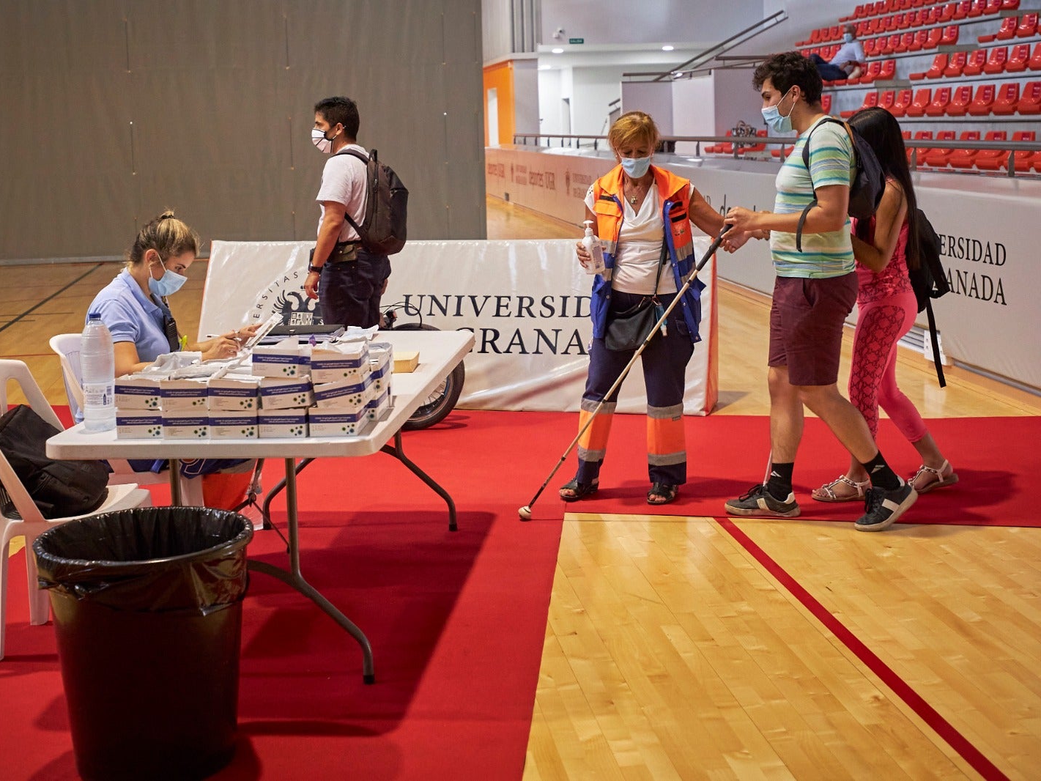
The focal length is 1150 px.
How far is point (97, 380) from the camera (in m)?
3.03
